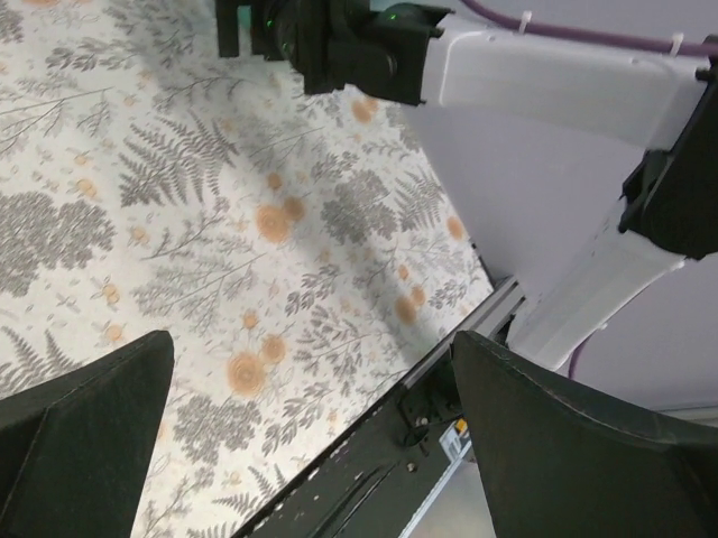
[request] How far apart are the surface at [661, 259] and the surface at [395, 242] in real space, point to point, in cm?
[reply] About 34.5 centimeters.
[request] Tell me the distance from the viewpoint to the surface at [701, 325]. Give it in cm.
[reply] About 74.9 centimeters.
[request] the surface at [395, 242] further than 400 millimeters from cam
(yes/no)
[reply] Yes.
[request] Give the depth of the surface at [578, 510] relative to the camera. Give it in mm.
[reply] About 81 millimeters.
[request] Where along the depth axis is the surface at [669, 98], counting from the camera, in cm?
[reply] About 32.5 centimeters.
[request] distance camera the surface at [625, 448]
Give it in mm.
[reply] About 69 millimeters.
